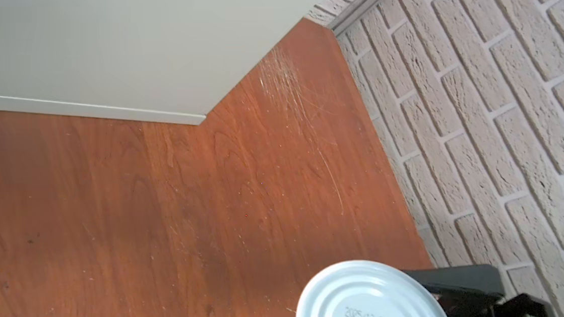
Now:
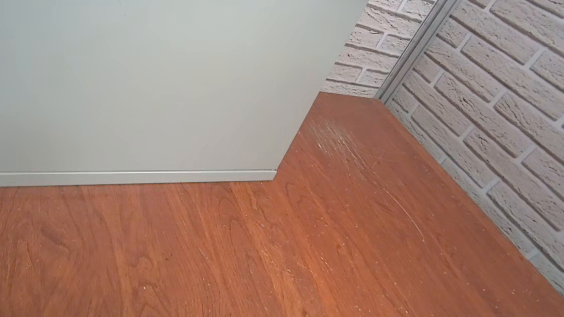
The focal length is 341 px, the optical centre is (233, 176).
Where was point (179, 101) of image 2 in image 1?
[64, 4]
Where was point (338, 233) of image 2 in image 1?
[262, 203]
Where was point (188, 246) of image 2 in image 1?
[67, 220]
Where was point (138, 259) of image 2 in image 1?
out of view
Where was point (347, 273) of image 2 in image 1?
[263, 255]
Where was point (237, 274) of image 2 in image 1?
[132, 263]
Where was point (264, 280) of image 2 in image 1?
[167, 269]
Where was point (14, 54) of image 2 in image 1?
out of view
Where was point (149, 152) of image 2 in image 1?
[11, 71]
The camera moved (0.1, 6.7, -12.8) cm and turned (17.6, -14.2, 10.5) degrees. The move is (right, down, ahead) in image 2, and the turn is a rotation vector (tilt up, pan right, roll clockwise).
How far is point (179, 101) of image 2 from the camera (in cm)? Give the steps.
Same point in image 1: (64, 4)
Lens distortion: small, but non-square pixels can throw off triangulation
Depth ≈ 39.5 cm
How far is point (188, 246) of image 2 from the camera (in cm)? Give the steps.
Same point in image 1: (67, 220)
Lens distortion: small
Corrected for the turn = (67, 220) rotated by (-17.6, 14.2, -10.5) degrees = (171, 349)
Parallax in y = 349 − 246 = 103 px
Pixels from centre = 349 − 176 = 173 px
Depth = (focal length × move down − pixels from centre × move ahead) / parallax = (341 × 6.7 − 173 × (-12.8)) / 103 = (2284.7 − (-2214.4)) / 103 = 4499.1 / 103 = 43.7 cm
